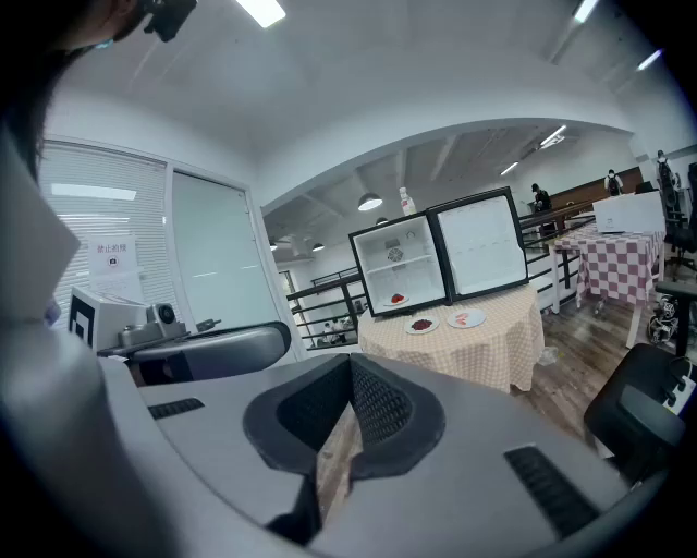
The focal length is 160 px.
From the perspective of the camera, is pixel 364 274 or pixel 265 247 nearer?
pixel 364 274

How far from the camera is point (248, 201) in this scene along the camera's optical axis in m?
1.703

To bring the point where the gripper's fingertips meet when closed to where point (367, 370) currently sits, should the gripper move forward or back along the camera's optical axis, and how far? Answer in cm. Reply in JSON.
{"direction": "back", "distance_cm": 2.1}

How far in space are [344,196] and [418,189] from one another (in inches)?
88.92

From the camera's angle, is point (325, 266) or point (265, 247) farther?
point (325, 266)

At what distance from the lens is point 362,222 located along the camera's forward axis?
3.992m

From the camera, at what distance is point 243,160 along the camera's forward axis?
1676 millimetres

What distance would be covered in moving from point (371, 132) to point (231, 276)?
204.4 cm

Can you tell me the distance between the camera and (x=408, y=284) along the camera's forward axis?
39.49 inches

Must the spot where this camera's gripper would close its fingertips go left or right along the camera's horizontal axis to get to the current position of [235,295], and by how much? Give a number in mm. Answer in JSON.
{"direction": "left", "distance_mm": 1063}

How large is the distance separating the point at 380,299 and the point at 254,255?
4.808ft

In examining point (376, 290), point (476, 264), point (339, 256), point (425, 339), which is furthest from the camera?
point (339, 256)

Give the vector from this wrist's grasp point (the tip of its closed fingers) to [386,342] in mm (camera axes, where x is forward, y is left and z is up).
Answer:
(540, -157, -234)

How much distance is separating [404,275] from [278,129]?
8.299ft

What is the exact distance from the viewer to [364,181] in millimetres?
3735

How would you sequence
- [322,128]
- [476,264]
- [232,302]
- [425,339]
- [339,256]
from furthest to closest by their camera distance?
[339,256]
[322,128]
[232,302]
[476,264]
[425,339]

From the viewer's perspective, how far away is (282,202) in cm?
194.2

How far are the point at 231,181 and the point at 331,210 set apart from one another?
2.676 metres

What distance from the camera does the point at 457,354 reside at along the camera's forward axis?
0.446 meters

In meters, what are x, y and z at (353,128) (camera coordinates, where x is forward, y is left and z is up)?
(1.482, -0.037, 1.622)

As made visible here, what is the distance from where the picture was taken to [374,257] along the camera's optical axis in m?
1.038

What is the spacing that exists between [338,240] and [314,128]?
8.999 feet

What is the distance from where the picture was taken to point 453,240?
2.194 ft

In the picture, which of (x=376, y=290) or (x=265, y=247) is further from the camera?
(x=265, y=247)

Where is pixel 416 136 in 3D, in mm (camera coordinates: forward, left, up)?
(1342, -686, 1413)

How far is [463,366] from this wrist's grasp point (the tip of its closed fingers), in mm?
572

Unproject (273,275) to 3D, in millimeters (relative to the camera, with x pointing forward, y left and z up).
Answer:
(1816, 886, -17)
